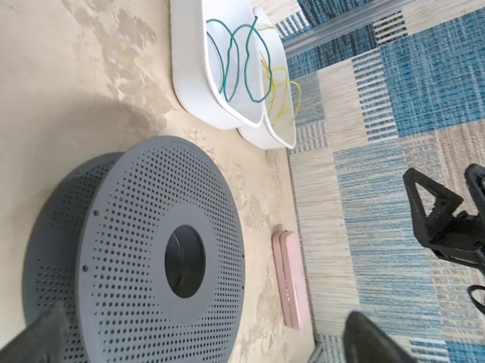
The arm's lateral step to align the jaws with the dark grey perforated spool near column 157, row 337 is 3.1cm left.
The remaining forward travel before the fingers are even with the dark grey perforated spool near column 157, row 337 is 6.5cm.
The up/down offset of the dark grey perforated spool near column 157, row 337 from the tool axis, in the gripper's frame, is 9.9cm down.
